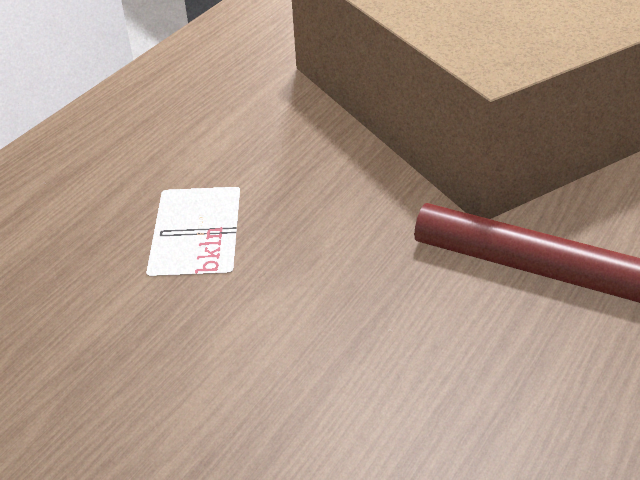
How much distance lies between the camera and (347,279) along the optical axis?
547 mm

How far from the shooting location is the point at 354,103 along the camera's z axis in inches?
26.34

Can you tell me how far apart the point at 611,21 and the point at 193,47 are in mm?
353

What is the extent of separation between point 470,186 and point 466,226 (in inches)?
1.55

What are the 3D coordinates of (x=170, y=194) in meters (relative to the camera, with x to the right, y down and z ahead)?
(-0.103, -0.031, 0.617)

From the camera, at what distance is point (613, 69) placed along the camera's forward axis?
562 millimetres

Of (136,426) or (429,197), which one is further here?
(429,197)

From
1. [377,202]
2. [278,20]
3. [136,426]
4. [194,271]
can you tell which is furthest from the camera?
[278,20]

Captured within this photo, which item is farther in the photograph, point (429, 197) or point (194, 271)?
point (429, 197)

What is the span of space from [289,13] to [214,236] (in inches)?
12.13

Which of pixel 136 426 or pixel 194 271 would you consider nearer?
pixel 136 426

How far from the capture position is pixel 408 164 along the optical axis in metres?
0.63

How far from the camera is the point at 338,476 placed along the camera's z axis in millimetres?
442

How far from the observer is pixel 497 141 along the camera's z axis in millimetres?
542

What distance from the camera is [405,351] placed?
50.2 cm

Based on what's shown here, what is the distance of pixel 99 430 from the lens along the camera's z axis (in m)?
0.47

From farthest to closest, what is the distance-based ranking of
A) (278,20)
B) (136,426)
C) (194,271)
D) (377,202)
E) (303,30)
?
1. (278,20)
2. (303,30)
3. (377,202)
4. (194,271)
5. (136,426)

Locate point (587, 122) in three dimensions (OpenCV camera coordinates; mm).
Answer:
(172, -76, 579)

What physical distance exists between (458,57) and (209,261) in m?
0.20

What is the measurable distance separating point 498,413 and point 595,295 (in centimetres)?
10.9

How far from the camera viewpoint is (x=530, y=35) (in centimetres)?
57.3

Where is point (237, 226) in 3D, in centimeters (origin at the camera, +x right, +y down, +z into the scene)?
(-5.4, -0.9, 59.0)

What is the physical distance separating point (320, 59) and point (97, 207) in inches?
8.16
